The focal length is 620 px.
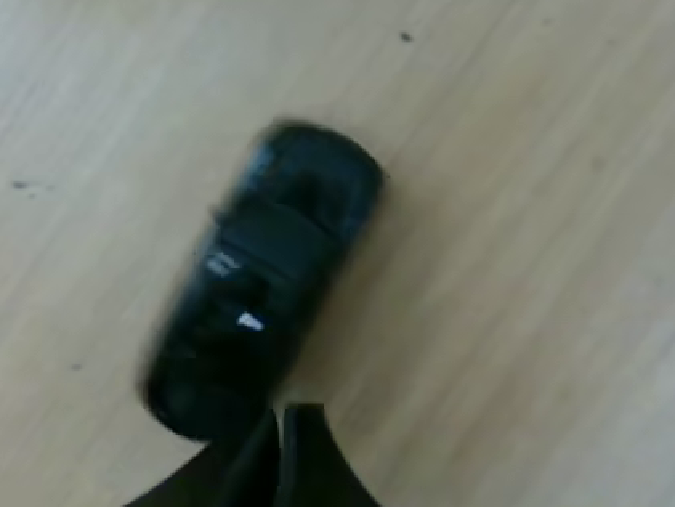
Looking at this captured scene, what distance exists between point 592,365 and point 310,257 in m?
0.063

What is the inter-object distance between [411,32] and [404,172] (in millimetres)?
30

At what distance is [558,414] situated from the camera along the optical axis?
0.129 metres

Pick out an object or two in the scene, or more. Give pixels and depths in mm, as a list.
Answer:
- car [262,281]: 123 mm

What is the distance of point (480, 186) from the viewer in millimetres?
131

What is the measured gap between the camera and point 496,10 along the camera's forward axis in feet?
0.428

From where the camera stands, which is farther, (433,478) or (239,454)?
(433,478)

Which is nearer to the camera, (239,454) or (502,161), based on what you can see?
(239,454)

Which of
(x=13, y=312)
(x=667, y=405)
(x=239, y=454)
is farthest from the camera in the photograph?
(x=13, y=312)

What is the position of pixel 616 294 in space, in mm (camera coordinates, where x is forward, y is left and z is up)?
(127, -58, -9)

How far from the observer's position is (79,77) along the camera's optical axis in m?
0.144

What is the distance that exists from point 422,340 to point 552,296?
2.9cm

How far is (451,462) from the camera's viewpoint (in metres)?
0.132

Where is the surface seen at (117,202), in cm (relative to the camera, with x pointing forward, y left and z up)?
(14.3, 5.0, 1.1)

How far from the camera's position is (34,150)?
146 mm

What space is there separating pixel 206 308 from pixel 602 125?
0.293 ft

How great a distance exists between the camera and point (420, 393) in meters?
0.133

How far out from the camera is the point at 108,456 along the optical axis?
0.472 ft
